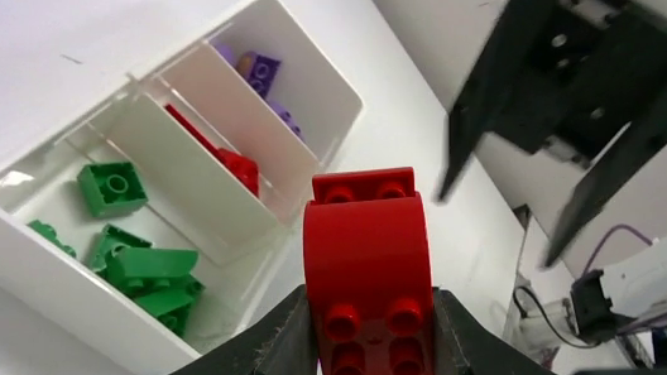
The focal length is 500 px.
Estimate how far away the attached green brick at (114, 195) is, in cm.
34.3
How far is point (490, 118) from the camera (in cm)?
25.7
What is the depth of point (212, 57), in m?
0.393
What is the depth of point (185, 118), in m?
0.391
